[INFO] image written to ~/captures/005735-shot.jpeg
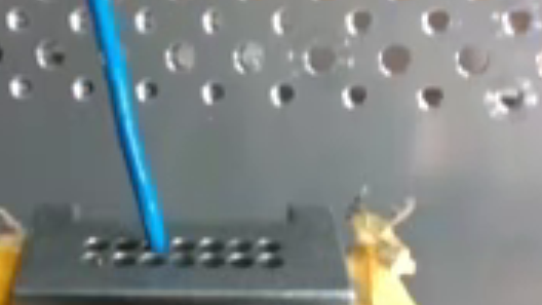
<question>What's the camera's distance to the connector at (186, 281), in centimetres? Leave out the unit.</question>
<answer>11.8</answer>
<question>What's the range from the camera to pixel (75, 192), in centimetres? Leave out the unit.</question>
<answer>28.2</answer>
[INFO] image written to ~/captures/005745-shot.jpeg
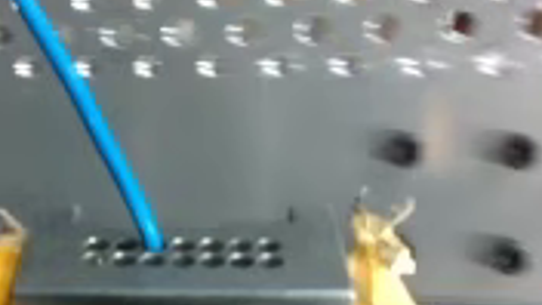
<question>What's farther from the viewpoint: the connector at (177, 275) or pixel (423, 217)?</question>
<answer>pixel (423, 217)</answer>
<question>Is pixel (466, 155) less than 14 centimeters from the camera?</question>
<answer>no</answer>
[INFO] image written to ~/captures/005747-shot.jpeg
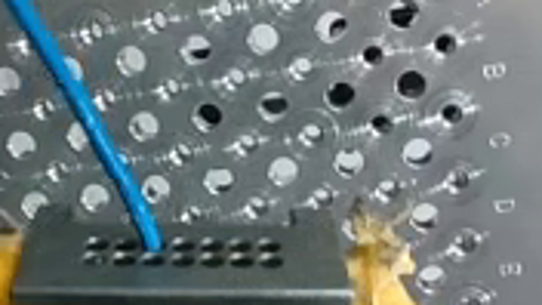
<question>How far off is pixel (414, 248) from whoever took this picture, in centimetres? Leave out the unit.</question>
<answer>30.8</answer>
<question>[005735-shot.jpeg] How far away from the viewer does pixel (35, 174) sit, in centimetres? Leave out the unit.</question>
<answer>28.3</answer>
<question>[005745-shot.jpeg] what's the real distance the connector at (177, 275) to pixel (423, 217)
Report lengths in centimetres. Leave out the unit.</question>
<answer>16.7</answer>
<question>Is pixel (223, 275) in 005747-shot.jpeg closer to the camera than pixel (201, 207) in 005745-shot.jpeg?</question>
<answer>yes</answer>
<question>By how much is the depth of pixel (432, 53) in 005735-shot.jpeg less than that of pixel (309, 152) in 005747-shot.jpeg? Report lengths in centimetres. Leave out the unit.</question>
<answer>4.0</answer>
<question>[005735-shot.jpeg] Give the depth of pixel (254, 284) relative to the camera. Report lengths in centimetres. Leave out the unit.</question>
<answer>11.8</answer>
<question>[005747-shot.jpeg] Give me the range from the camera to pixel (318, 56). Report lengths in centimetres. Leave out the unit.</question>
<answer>29.0</answer>
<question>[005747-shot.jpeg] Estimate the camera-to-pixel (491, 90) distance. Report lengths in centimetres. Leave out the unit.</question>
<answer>29.4</answer>
